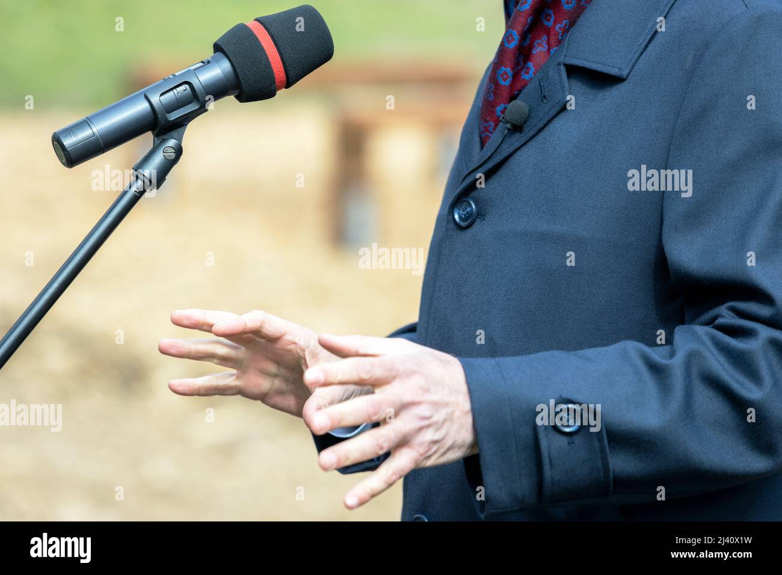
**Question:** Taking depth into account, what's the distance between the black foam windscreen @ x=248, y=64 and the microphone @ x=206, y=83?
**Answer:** about 4.3cm

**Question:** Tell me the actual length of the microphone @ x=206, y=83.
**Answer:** about 22.8cm

